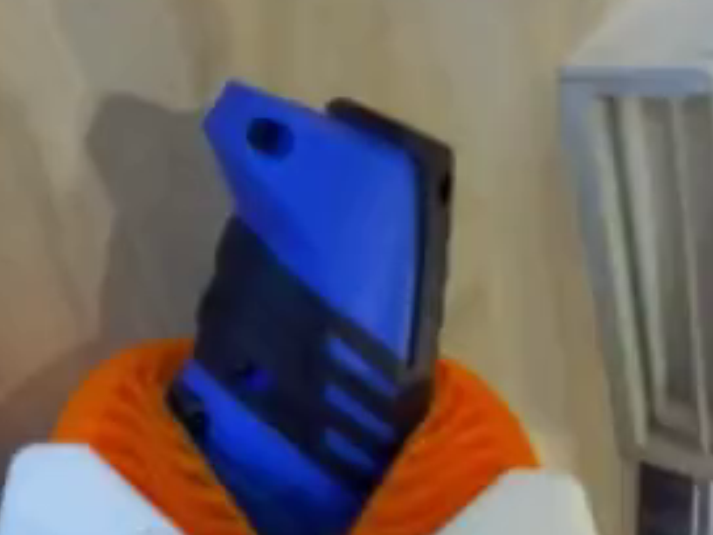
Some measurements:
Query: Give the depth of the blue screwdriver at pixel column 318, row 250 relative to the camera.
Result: 17 cm
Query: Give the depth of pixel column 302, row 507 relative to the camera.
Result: 17 cm
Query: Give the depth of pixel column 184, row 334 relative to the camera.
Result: 21 cm
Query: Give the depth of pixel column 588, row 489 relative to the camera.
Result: 40 cm
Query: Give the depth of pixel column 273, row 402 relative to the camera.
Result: 17 cm
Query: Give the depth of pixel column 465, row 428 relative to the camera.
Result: 16 cm
